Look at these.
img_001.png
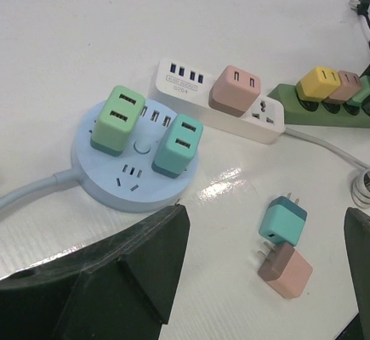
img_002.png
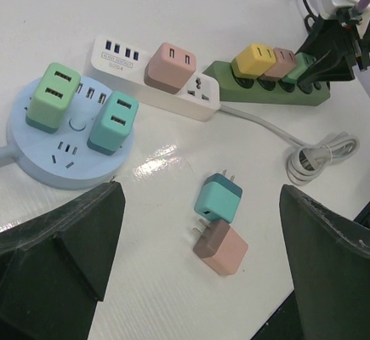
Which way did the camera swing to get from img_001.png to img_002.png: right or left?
right
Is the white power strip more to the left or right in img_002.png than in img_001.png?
left
